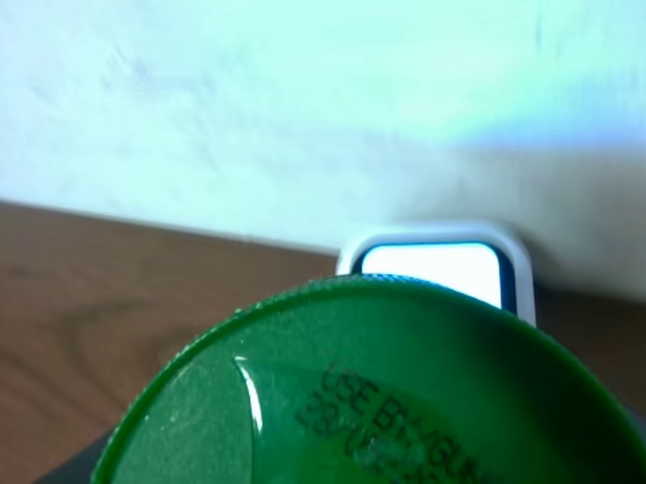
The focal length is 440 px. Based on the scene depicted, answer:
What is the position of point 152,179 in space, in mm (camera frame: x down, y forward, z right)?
(-46, 332, -125)

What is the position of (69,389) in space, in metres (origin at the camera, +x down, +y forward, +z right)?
(0.101, 0.313, -0.173)

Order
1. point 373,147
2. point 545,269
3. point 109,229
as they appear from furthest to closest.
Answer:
point 109,229
point 545,269
point 373,147

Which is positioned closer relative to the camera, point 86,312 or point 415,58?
point 415,58

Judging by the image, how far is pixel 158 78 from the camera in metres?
0.243

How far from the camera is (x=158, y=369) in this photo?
0.993 ft

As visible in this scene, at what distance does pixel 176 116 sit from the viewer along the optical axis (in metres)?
0.264

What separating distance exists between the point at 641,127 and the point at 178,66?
215 mm

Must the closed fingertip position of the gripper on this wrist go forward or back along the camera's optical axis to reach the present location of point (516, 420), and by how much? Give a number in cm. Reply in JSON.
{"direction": "back", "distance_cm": 4.2}

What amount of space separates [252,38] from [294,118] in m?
0.044

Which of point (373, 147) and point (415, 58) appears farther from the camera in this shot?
point (373, 147)

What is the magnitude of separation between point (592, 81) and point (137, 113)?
0.809ft

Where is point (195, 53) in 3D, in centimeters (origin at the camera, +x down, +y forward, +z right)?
(-9.3, 21.9, -6.2)

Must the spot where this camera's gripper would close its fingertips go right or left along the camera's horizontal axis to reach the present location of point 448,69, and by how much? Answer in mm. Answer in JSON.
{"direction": "right", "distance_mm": 43}

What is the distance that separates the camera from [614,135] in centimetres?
16.6

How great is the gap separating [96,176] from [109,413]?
183mm

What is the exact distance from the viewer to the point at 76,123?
0.311 metres

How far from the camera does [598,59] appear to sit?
146mm

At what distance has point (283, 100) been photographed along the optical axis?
0.221 m

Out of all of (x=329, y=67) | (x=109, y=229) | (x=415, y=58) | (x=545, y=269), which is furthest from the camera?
(x=109, y=229)

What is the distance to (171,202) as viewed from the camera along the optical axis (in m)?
0.350

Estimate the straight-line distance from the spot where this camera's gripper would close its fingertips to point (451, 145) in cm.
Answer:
14.4

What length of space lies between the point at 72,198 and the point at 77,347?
148 mm

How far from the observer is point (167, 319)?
1.074 ft

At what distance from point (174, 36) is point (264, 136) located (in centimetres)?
6.5

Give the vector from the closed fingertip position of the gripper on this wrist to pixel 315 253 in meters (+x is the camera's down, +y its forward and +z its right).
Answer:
(-0.026, 0.232, -0.012)

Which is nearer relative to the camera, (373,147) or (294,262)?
(373,147)
